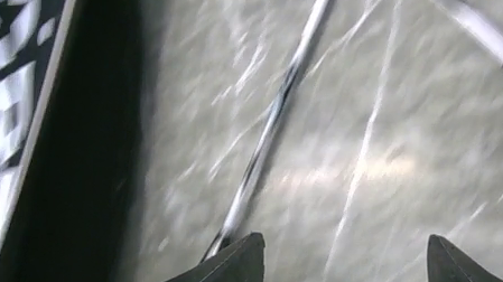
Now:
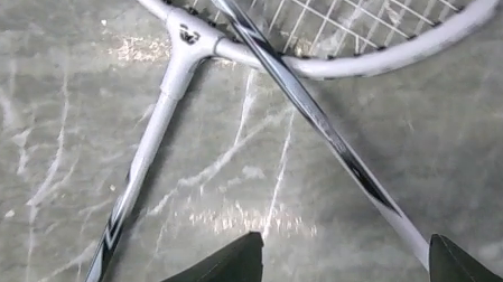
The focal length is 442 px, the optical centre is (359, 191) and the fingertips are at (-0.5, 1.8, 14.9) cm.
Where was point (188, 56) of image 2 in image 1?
out of view
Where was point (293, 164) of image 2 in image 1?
[400, 18]
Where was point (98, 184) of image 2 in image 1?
[281, 58]
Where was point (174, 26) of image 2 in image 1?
out of view
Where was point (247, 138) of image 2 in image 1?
[370, 9]
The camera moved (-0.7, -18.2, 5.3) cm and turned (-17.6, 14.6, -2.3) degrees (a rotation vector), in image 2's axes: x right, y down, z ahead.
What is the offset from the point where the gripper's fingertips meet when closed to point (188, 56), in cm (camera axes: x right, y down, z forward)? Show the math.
Match in image 1: out of view, so can't triangulate
Depth by eye ≈ 16.7 cm
Right of the camera = (x - centre x) × depth / focal length = (188 - 359) × 16.7 / 442 = -6.5 cm
Down from the camera = (y - centre y) × depth / focal length = (56 - 191) × 16.7 / 442 = -5.1 cm
From the fingertips = (right, down, depth) - fingertips = (-6.5, -5.1, 16.7) - (-0.5, 1.8, 14.9) = (-6.0, -6.9, 1.8) cm
Between the fingers? no
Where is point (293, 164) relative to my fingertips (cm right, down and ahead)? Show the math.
Match in image 1: (400, 18)
Lens distortion: small
Corrected for the turn = (400, 18) rotated by (17.6, -14.6, 2.3) degrees = (294, -169)
Parallax in y = -169 - 164 = -333 px
Pixels from centre = -169 - 191 = -360 px
Depth = (focal length × move down - pixels from centre × move ahead) / parallax = (442 × (-18.2) - (-360) × 5.3) / (-333) = (-8044.4 - (-1908)) / (-333) = -6136.4 / (-333) = 18.4 cm
Right of the camera = (x - centre x) × depth / focal length = (293 - 359) × 18.4 / 442 = -2.7 cm
Down from the camera = (y - centre y) × depth / focal length = (164 - 191) × 18.4 / 442 = -1.1 cm
From the fingertips = (right, down, depth) - fingertips = (-2.7, -1.1, 18.4) - (-0.5, 1.8, 14.9) = (-2.2, -2.9, 3.5) cm
Between the fingers? no
